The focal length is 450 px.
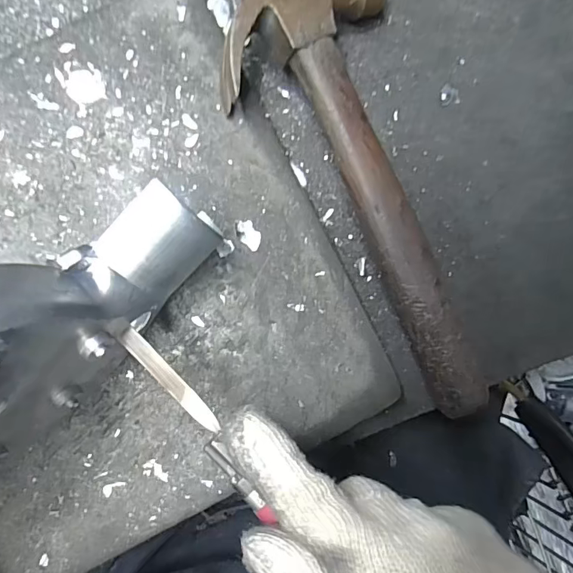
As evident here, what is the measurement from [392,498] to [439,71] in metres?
0.28

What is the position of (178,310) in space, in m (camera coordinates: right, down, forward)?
(-0.067, 0.015, 0.277)

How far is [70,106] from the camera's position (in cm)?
27.3

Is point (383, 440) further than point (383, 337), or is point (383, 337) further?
point (383, 440)

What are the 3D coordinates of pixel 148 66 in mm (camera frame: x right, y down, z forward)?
(-83, -131, 277)

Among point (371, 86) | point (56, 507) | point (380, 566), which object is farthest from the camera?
point (371, 86)

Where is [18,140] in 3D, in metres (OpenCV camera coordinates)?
(-0.161, -0.087, 0.270)

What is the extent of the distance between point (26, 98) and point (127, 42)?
69 millimetres

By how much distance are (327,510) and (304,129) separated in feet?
0.78

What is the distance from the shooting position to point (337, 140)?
281mm

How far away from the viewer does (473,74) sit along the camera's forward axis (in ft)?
1.06

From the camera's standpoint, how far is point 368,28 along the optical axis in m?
0.32

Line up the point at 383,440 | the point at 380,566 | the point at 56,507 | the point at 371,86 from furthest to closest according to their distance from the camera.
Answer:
the point at 383,440 > the point at 371,86 > the point at 56,507 > the point at 380,566

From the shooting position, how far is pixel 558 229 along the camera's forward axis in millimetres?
328

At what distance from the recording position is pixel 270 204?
283mm

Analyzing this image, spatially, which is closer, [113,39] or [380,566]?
[380,566]

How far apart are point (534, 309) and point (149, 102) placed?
11.50 inches

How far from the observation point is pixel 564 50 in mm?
328

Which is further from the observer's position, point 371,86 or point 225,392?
point 371,86

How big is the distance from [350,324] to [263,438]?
11.2cm

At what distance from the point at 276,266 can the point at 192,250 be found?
0.07 metres

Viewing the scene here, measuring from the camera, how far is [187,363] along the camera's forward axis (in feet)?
0.91

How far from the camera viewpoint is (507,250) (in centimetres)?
32.6
